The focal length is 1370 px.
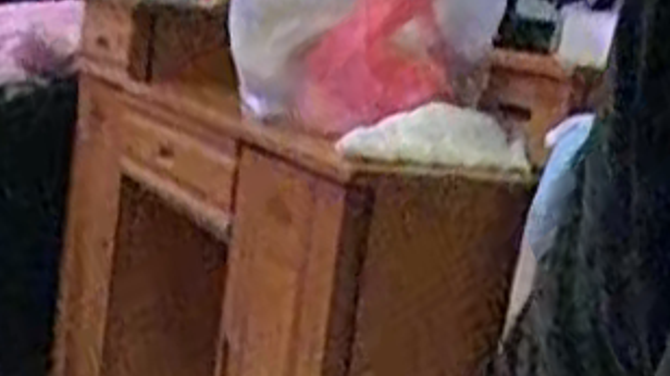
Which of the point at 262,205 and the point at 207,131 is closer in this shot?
the point at 262,205

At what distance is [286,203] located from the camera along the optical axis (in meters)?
1.324

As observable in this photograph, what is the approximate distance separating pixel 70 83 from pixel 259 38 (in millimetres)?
769

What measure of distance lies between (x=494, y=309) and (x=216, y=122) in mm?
560

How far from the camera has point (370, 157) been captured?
1217 millimetres

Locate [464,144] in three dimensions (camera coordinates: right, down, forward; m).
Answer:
(0.120, -0.040, 1.270)

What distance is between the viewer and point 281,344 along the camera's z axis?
135.8cm

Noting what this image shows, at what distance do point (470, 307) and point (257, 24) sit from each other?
0.361m

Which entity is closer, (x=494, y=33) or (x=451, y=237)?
(x=451, y=237)

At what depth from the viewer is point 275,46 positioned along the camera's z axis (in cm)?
140.0

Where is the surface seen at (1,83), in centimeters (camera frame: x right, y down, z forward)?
(-48.2, -15.0, 199.7)

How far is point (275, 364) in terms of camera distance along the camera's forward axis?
1.361m

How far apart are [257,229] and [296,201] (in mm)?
47

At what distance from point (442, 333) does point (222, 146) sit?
49.0 centimetres

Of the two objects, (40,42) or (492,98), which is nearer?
(492,98)

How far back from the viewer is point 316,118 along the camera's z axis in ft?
4.274

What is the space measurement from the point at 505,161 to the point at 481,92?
8.6 centimetres

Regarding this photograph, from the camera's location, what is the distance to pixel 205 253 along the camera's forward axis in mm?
1787

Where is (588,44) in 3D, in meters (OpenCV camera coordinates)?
(0.250, -0.141, 1.355)

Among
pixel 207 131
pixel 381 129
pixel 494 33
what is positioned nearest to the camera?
pixel 381 129

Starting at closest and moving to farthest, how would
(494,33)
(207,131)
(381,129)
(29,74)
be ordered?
(381,129)
(494,33)
(207,131)
(29,74)

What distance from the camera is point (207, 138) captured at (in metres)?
1.679

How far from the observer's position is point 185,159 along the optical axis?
1674 millimetres
